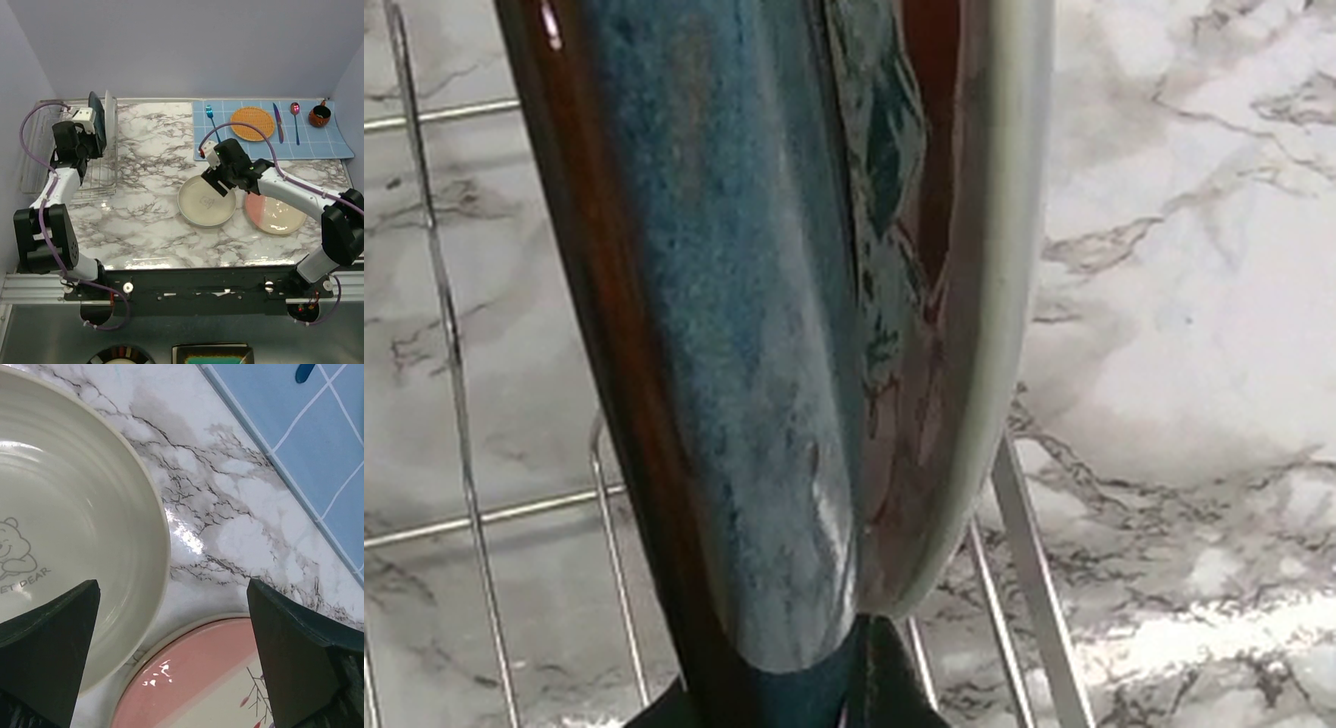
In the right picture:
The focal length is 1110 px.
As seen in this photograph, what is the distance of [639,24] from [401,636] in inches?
9.25

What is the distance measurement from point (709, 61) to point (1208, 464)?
0.832 ft

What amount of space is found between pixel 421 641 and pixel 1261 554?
0.737ft

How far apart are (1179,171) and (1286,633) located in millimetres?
141

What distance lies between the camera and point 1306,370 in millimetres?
321

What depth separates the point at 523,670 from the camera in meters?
0.273

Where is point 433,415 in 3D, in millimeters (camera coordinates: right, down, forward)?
(-111, 14, 295)

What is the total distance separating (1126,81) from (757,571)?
0.290m

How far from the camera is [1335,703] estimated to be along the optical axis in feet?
0.944

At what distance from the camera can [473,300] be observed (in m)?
0.307

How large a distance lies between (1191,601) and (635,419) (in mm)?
242

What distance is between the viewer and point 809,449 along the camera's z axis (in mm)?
101

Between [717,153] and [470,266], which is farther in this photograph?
[470,266]

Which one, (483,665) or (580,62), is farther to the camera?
(483,665)

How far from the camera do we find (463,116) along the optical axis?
326 mm

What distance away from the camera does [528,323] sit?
30.6cm

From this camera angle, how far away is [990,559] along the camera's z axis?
294 mm

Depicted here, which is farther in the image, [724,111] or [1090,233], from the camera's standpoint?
[1090,233]

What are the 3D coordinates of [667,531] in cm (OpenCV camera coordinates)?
(-1.5, 1.4, 9.0)

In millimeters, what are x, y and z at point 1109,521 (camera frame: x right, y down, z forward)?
(71, 43, 300)

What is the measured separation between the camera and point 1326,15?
366mm

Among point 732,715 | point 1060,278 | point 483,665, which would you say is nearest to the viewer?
point 732,715

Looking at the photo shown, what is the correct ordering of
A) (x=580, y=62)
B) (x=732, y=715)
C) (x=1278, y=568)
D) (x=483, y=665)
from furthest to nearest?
1. (x=1278, y=568)
2. (x=483, y=665)
3. (x=732, y=715)
4. (x=580, y=62)
